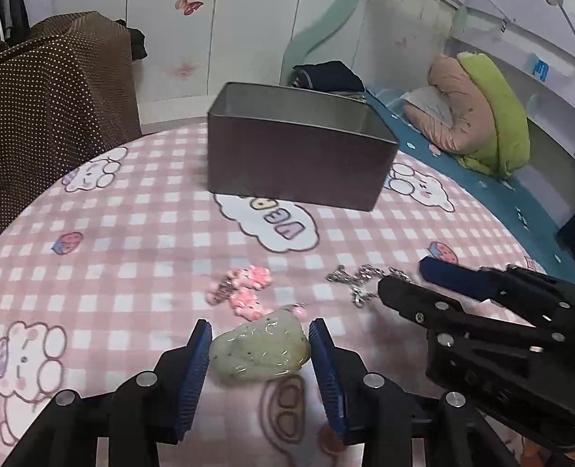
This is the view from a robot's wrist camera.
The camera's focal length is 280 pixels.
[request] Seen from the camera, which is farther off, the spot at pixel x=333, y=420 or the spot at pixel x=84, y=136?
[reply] spot at pixel x=84, y=136
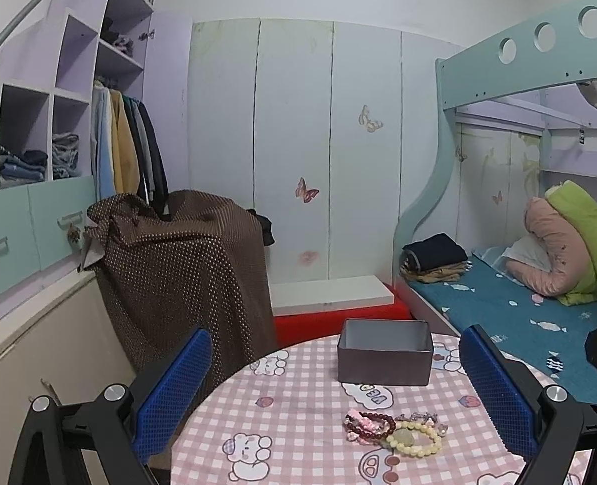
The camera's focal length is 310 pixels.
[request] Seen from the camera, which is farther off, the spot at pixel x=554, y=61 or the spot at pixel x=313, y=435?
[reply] spot at pixel x=554, y=61
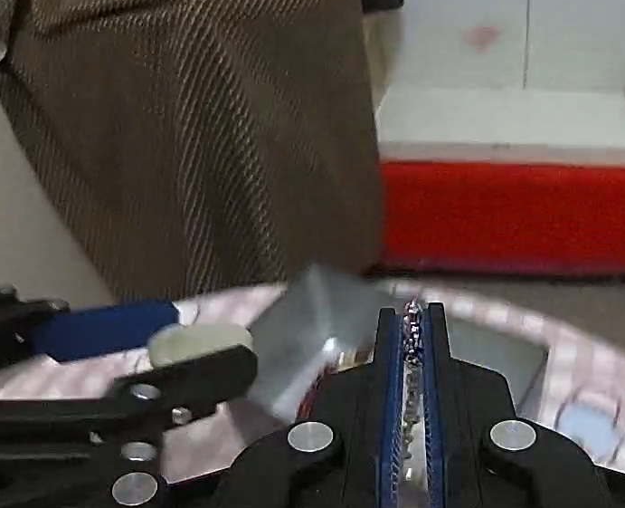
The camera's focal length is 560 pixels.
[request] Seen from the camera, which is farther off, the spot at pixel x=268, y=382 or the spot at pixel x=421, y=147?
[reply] spot at pixel x=421, y=147
